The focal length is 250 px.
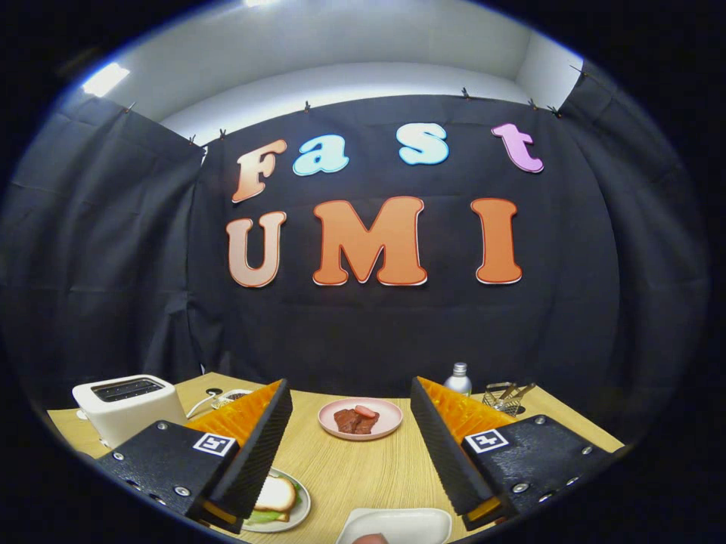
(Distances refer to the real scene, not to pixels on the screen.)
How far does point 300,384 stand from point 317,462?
20.76 inches

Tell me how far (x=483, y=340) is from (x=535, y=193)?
615 mm

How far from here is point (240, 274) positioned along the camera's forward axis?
926 mm

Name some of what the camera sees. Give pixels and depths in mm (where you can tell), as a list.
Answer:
- white tray [398,525]
- pink plate [361,420]: 460 mm
- wooden table [352,468]
- wire rack [507,397]
- white toaster [121,404]
- small bottle [458,379]: 411 mm

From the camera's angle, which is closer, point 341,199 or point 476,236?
point 476,236

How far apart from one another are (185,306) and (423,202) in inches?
44.38

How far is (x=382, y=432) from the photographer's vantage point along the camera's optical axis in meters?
0.40

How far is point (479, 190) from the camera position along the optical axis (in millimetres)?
739

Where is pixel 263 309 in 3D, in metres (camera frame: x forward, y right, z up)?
(0.882, -0.378, -0.162)

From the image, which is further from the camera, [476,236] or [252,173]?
[252,173]

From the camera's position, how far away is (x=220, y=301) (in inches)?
37.96

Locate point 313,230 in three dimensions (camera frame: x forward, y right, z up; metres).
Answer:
(0.859, -0.175, 0.169)

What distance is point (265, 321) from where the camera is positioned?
0.88m

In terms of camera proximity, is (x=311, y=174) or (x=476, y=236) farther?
(x=311, y=174)

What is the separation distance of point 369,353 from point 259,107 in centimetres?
172.6

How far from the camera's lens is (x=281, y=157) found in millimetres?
952

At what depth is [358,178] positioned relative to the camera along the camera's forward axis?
0.84 m

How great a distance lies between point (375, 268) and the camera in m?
0.79
